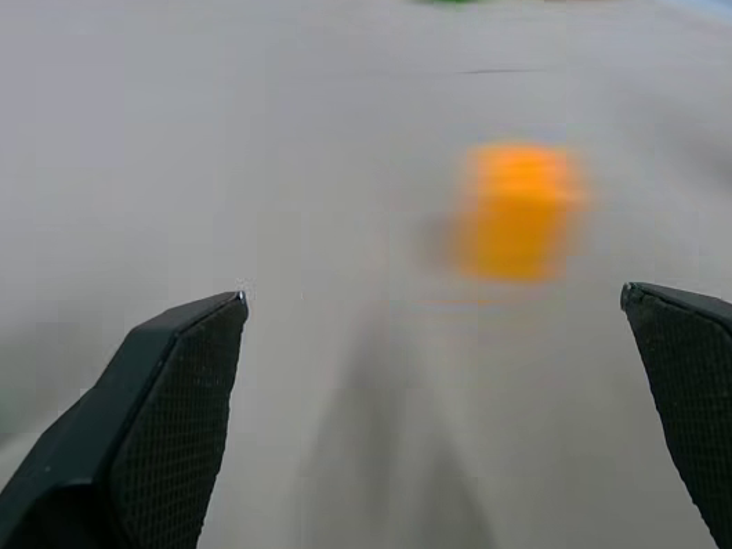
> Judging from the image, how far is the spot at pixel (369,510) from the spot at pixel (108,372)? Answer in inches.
approximately 3.2 in
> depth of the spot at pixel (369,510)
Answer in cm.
approximately 12.8 cm
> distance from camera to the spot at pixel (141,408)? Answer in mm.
approximately 63 mm
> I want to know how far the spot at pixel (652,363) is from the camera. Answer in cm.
approximately 8.9 cm
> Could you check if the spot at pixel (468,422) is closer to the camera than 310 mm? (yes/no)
yes
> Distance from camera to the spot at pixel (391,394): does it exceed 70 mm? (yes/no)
yes
